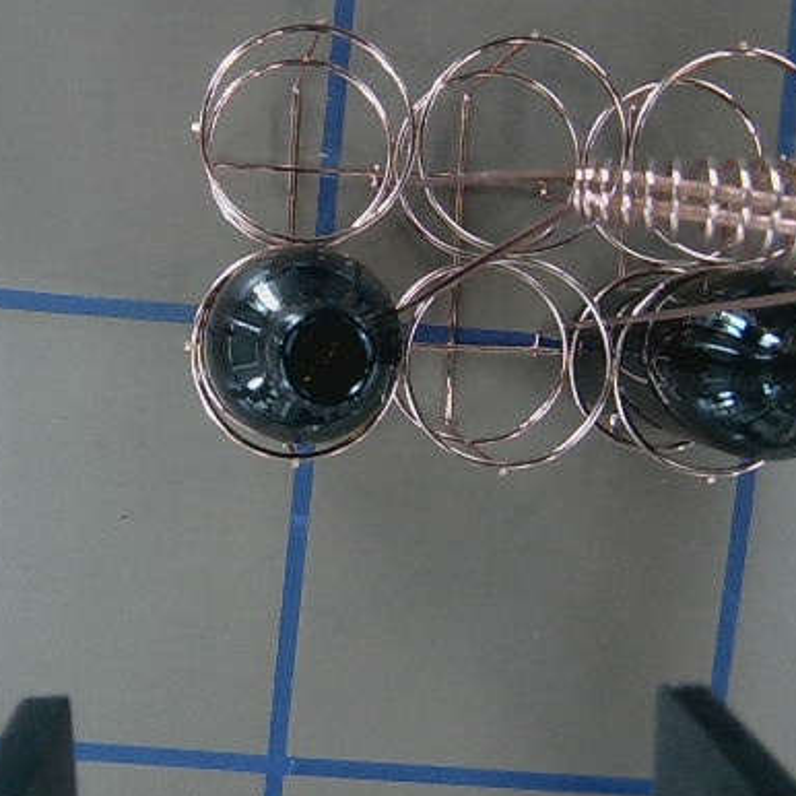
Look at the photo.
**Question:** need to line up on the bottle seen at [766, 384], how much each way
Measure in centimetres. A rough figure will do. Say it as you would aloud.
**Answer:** fifteen centimetres to the right, three centimetres up

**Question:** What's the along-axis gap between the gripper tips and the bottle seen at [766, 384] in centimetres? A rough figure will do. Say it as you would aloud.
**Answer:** seventeen centimetres

